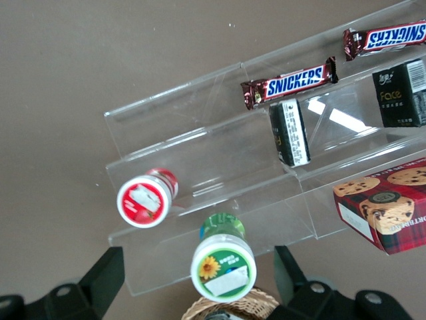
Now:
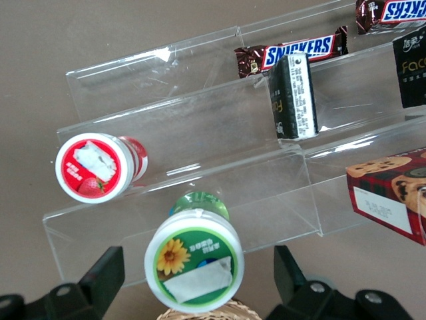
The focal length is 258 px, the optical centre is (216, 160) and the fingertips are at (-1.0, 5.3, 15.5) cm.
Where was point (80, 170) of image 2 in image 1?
[135, 205]
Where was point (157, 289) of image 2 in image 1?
[200, 288]
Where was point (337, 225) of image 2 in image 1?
[329, 230]
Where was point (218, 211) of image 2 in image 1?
[236, 231]
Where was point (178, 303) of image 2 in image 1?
[214, 296]
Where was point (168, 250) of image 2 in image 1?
[205, 263]
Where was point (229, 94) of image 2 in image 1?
[239, 127]
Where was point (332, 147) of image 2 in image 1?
[322, 171]
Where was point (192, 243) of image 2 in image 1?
[221, 258]
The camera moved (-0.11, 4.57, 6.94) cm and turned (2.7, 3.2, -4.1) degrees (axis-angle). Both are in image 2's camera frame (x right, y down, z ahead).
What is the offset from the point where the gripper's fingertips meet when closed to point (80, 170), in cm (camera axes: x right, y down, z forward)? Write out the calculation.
In image 1: (135, 205)
Lens distortion: small
Corrected for the turn = (135, 205) rotated by (-2.7, -3.2, 4.1) degrees = (114, 212)
Shift in y = 212 - 170 = 42 px
Pixels from centre = 212 - 160 = 52 px
Depth = (focal length * move down - pixels from centre * move ahead) / shift = (258 * 4.57 - 52 * 6.94) / 42 = (1179.06 - 360.88) / 42 = 818.18 / 42 = 19.5 cm
Right of the camera = (x - centre x) * depth / focal length = (80 - 216) * 19.5 / 258 = -10.3 cm
Down from the camera = (y - centre y) * depth / focal length = (170 - 160) * 19.5 / 258 = 0.8 cm
Offset = (right, down, depth) - fingertips = (-10.3, 0.8, 19.5) - (-1.0, 5.3, 15.5) = (-9.3, -4.5, 4.0) cm
Between the fingers? no
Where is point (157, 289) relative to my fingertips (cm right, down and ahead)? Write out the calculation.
In image 1: (200, 288)
Lens distortion: small
Corrected for the turn = (200, 288) rotated by (-2.7, -3.2, 4.1) degrees = (175, 302)
Shift in x = 175 - 157 = 18 px
Pixels from centre = 175 - 216 = -41 px
Depth = (focal length * move right - pixels from centre * move ahead) / shift = (258 * (-0.11) - (-41) * 6.94) / 18 = (-28.38 - (-284.54)) / 18 = 256.16 / 18 = 14.2 cm
Right of the camera = (x - centre x) * depth / focal length = (157 - 216) * 14.2 / 258 = -3.2 cm
Down from the camera = (y - centre y) * depth / focal length = (289 - 160) * 14.2 / 258 = 7.1 cm
Offset = (right, down, depth) - fingertips = (-3.2, 7.1, 14.2) - (-1.0, 5.3, 15.5) = (-2.2, 1.8, -1.3) cm
Between the fingers? maybe
